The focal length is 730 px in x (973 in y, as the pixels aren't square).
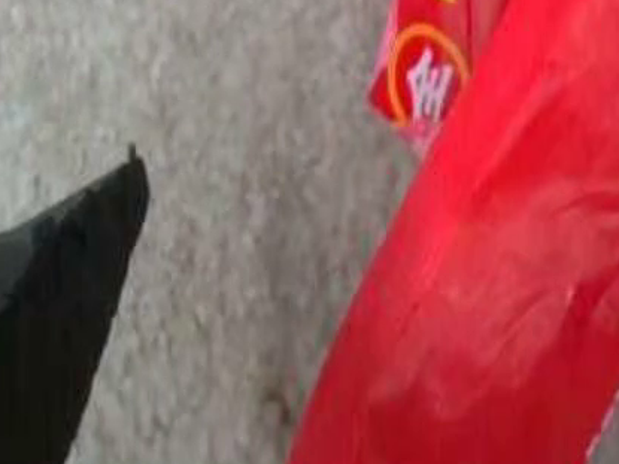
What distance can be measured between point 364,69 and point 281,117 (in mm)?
21

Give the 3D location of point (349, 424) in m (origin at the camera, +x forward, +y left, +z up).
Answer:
(0.116, -0.007, -0.023)

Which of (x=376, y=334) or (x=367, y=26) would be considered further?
(x=367, y=26)

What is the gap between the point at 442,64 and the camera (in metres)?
0.133

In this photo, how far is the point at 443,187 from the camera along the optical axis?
0.115 meters

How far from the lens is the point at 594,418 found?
114mm

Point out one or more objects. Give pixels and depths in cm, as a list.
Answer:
- long red wrapper [566, 217]: 11.0 cm

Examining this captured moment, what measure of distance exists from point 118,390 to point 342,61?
0.247 ft

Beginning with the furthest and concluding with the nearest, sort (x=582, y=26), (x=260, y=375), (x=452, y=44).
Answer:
1. (x=260, y=375)
2. (x=452, y=44)
3. (x=582, y=26)

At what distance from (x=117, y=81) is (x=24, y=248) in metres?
0.090

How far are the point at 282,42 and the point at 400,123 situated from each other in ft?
0.134

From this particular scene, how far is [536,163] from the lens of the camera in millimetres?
110

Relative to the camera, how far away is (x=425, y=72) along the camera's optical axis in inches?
5.31

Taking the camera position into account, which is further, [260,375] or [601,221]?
[260,375]

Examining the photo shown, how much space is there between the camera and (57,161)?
18.1cm

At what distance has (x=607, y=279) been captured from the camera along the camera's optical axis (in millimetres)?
111

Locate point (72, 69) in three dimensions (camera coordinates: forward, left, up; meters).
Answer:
(0.183, 0.057, 0.030)

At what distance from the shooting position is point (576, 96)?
0.359 ft
